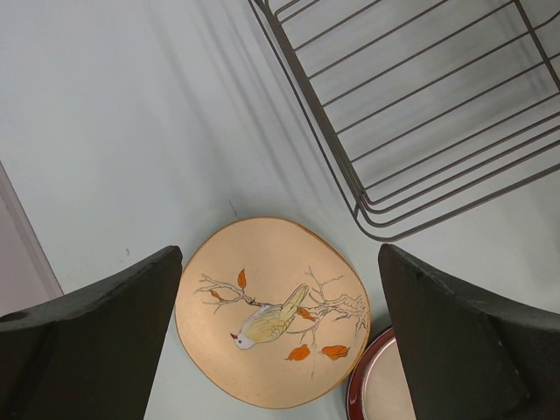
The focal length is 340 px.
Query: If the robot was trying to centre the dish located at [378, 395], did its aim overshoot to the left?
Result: Yes
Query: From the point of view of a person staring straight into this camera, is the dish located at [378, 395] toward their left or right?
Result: Left
